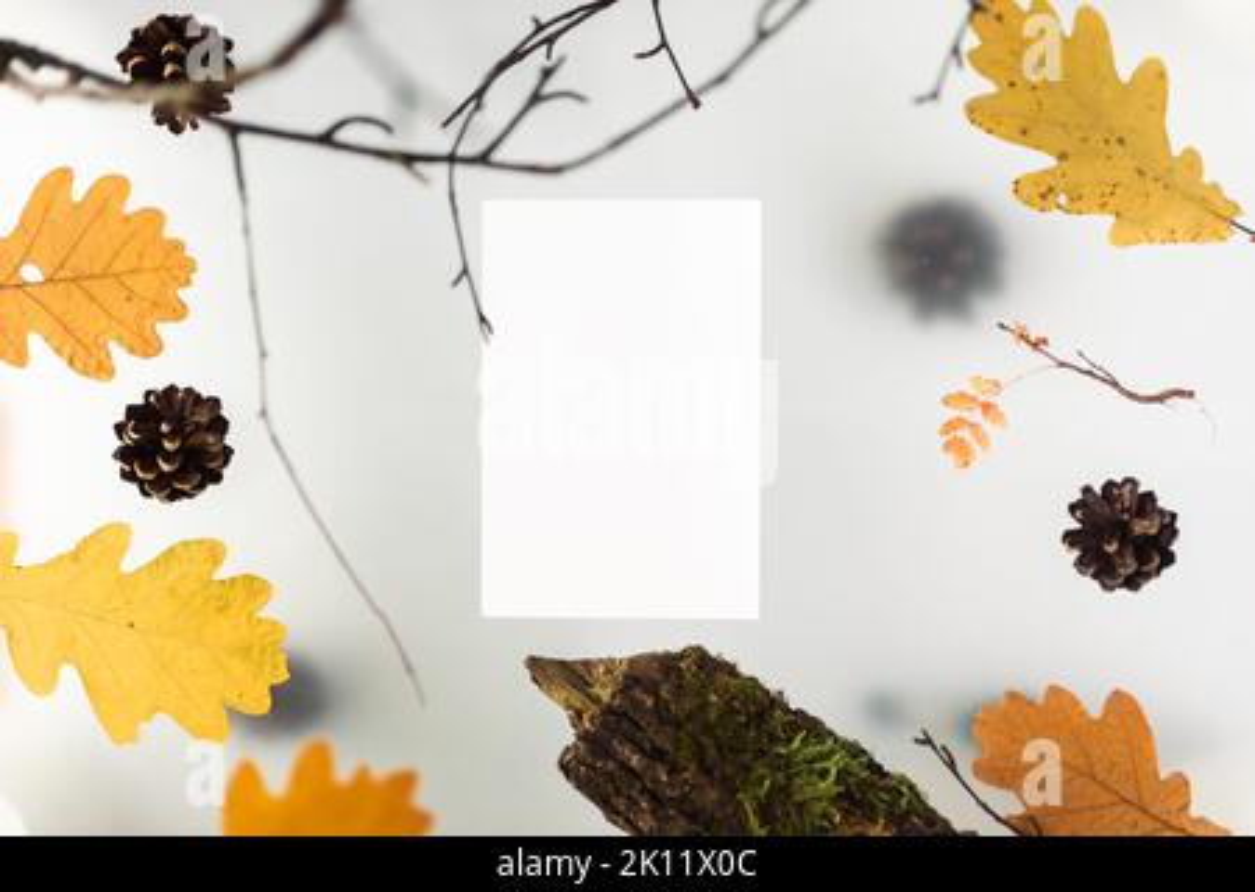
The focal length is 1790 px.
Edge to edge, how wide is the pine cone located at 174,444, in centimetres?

4.4

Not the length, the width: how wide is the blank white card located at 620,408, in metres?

0.096

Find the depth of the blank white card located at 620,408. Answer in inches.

24.7

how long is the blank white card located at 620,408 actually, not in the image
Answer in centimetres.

14.5

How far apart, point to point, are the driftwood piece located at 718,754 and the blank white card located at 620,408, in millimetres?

124

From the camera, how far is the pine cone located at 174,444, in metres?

0.633

